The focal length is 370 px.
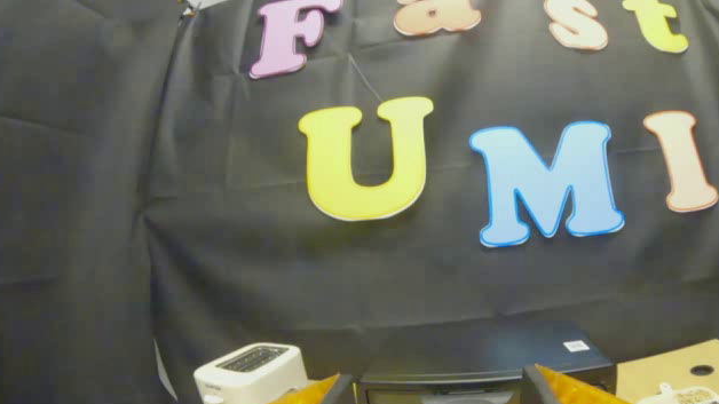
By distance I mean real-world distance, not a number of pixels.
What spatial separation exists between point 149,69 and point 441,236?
1.15 m

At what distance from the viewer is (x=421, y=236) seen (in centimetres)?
84.9

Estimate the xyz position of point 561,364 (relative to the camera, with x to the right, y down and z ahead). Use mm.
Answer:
(258, 249, 387)

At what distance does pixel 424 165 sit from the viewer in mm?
882

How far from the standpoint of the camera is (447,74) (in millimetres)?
947

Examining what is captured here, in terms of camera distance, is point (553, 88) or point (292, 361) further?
point (553, 88)

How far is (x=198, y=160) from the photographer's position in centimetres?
103.9

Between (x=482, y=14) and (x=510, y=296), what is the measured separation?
3.162ft

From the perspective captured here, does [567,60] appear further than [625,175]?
Yes

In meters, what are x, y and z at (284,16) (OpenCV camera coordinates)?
(-0.309, -0.770, 1.182)

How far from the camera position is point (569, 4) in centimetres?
92.1

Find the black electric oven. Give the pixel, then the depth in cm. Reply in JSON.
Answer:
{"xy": [483, 353], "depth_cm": 49.3}

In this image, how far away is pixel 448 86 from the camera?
0.94 meters

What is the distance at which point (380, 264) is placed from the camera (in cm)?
85.9

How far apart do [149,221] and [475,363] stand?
0.97m

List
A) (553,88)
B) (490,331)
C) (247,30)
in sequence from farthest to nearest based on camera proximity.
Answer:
(247,30), (553,88), (490,331)

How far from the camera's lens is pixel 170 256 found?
3.143 ft

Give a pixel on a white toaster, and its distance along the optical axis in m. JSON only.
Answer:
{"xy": [249, 372], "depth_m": 0.561}

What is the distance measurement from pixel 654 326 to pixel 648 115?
2.166 feet
